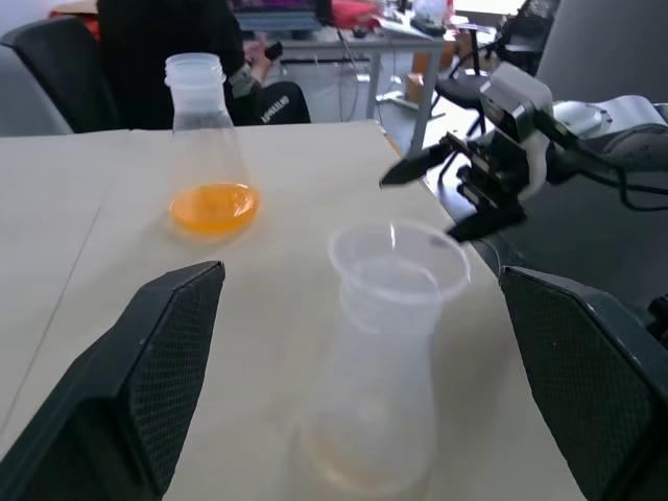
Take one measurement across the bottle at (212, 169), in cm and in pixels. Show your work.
Real size ≈ 17.3 cm
Edge pixels: (208, 54), (215, 234)
Size in the image = √((215 − 208)² + (234 − 54)²) = 180 px
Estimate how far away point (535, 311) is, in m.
0.086
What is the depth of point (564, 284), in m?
0.081
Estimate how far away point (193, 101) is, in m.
0.375
